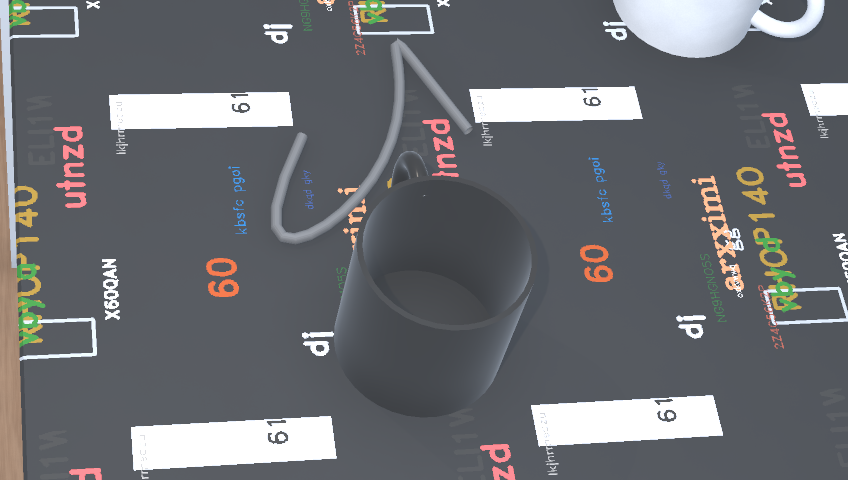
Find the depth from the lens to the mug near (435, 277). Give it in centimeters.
100.4 centimeters
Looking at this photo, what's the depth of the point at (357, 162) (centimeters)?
104.2 centimeters
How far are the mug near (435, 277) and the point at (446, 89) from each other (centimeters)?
13.5 centimeters
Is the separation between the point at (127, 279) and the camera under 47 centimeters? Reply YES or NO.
NO
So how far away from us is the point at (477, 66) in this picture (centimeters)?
109.5 centimeters
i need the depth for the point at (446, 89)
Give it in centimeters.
108.2 centimeters
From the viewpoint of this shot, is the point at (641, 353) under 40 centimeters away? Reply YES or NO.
NO
